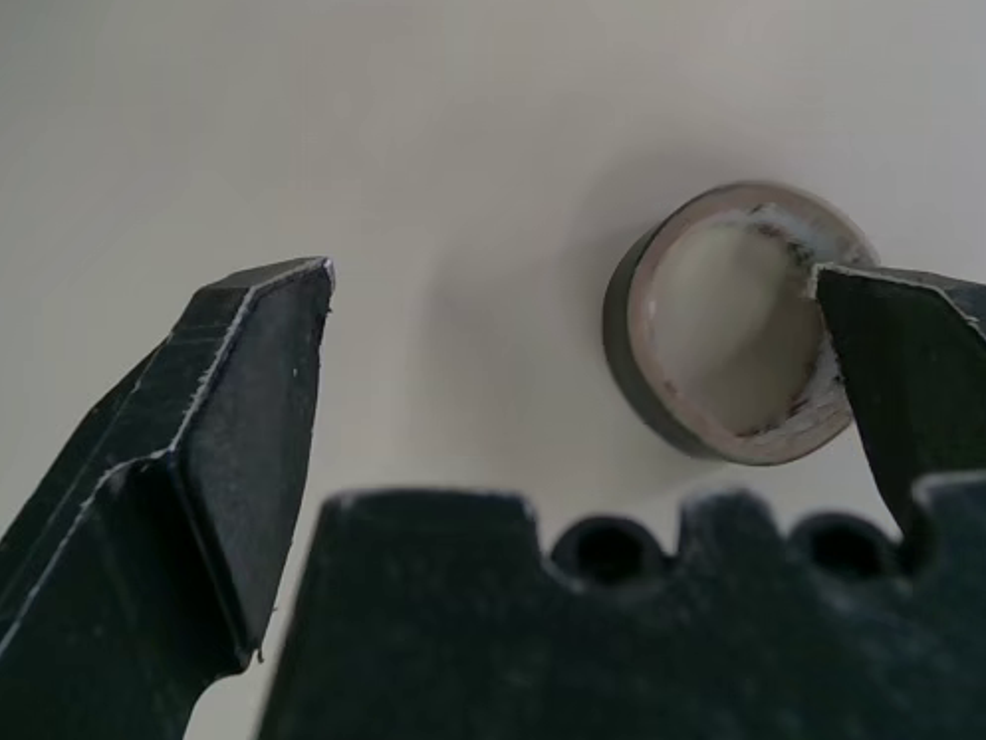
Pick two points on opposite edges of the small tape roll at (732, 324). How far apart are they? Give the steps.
Real size ≈ 4.7 cm
Opposite edges: (713, 456), (754, 184)
Size in pixels = √((754 - 713)² + (456 - 184)²) = 275 px
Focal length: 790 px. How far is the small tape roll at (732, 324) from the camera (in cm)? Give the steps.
Depth = focal length × real size / size in pixels = 790 × 4.7 / 275 = 13.5 cm
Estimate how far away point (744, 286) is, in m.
0.145
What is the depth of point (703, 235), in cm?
14.5
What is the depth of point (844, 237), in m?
0.139
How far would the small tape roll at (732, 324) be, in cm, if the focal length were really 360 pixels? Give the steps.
Depth = focal length × real size / size in pixels = 360 × 4.7 / 275 = 6.2 cm
